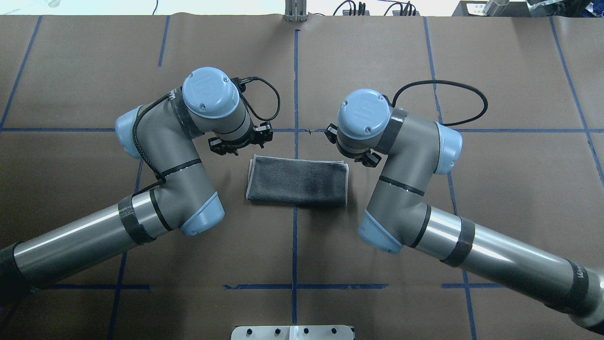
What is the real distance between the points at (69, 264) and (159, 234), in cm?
12.4
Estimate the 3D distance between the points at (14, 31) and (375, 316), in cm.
130.9
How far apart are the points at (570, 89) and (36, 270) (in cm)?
129.2
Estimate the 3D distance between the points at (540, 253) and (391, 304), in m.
0.346
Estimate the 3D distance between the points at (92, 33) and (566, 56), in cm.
144.1
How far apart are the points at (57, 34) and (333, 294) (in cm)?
110.4
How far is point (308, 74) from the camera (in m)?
0.964
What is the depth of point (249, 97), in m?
0.935
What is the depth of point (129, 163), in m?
0.861
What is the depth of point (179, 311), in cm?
73.5
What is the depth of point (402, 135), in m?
0.504
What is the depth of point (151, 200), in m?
0.503
